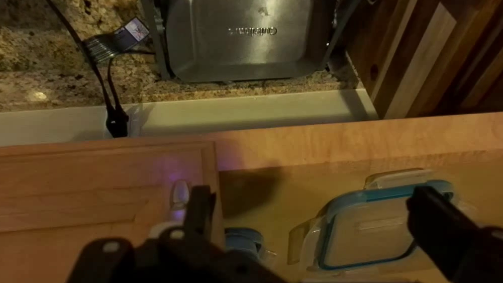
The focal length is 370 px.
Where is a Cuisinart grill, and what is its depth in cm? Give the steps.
Location: (231, 34)
Opposite edges: (151, 35), (339, 35)
Size in pixels = 339 - 151 = 188 px
Actual size ≈ 32.3 cm
Depth = focal length * actual size / size in pixels = 370 * 32.3 / 188 = 63.6 cm
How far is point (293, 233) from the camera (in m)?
0.381
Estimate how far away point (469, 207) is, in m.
0.378
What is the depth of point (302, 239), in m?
0.393
